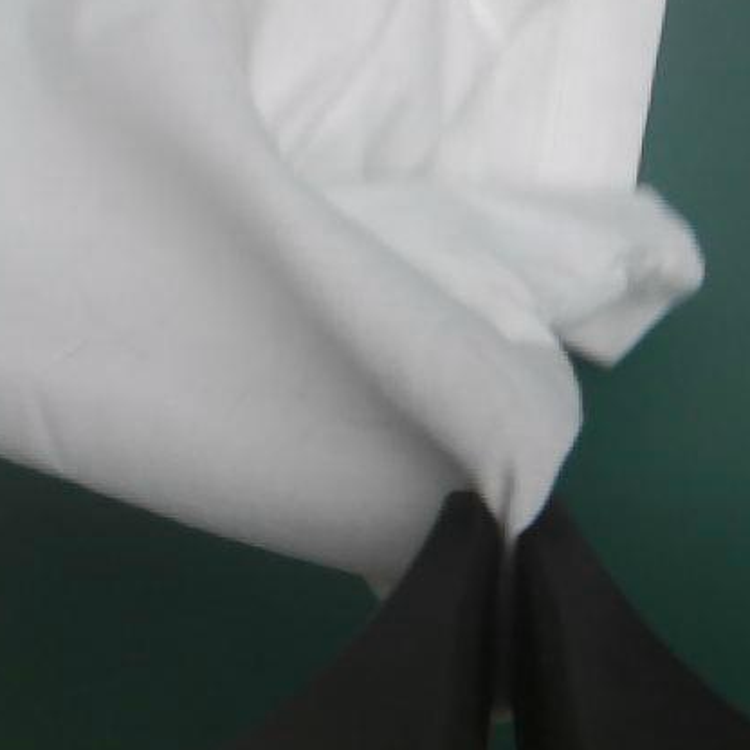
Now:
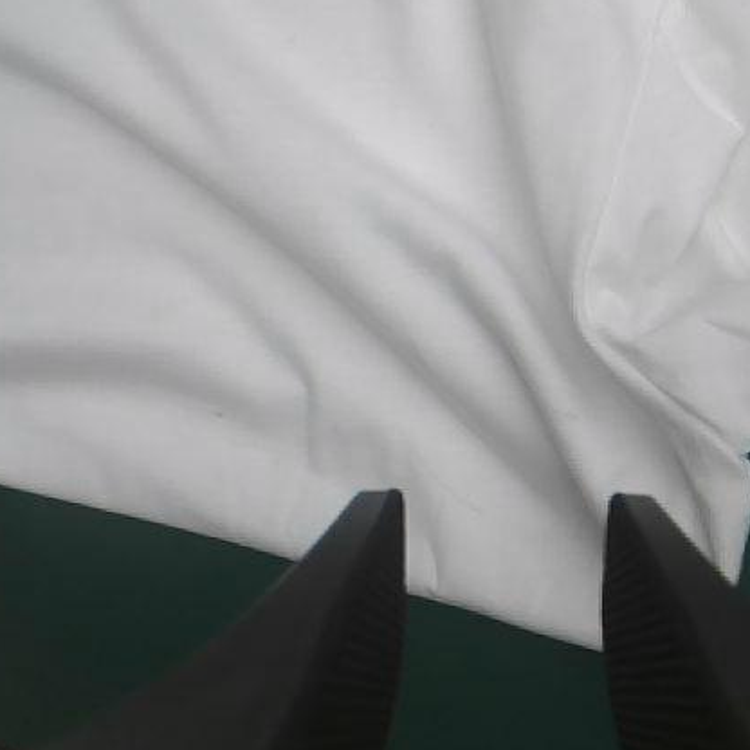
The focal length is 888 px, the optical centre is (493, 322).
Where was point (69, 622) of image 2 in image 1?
out of view
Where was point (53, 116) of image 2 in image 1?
out of view
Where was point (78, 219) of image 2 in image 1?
out of view
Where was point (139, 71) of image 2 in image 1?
out of view
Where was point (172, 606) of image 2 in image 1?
out of view
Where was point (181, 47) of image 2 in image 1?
out of view
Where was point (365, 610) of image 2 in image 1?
on the gripper
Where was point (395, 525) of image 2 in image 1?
on the gripper
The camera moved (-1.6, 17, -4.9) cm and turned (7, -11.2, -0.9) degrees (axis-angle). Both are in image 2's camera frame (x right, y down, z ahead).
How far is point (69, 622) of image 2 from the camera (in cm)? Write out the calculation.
In image 1: out of view, so can't triangulate
Estimated depth: about 31.4 cm
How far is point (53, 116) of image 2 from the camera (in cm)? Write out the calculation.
In image 1: out of view, so can't triangulate
Estimated depth: about 30.7 cm
